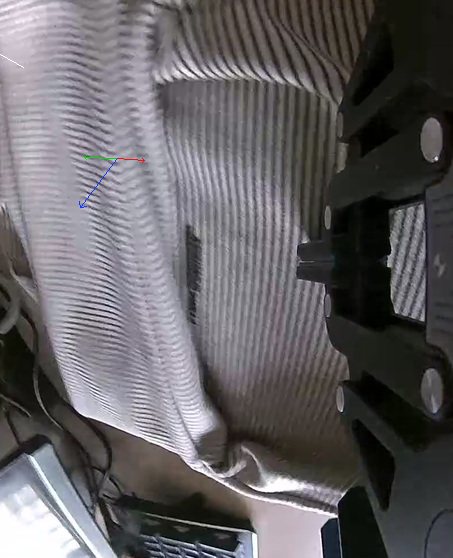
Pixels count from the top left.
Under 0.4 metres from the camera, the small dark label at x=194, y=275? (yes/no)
Yes.
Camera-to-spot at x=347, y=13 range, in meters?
0.108
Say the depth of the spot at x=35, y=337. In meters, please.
0.349
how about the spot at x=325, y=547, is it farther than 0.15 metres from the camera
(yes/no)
Yes.
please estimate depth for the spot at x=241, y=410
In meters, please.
0.240
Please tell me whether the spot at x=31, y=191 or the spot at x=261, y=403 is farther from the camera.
spot at x=261, y=403
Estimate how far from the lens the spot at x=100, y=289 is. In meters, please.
0.212
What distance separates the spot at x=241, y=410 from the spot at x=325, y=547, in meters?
0.102
